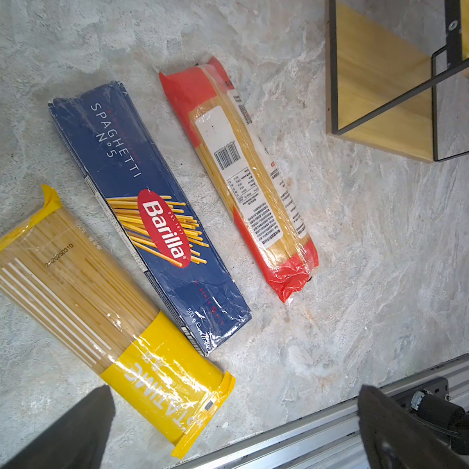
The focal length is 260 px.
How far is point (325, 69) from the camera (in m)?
0.436
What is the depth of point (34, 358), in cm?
24.2
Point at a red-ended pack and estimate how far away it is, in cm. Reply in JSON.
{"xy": [199, 90], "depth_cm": 29.8}
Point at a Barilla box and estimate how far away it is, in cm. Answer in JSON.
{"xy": [101, 127], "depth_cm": 24.4}
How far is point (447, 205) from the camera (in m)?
0.612
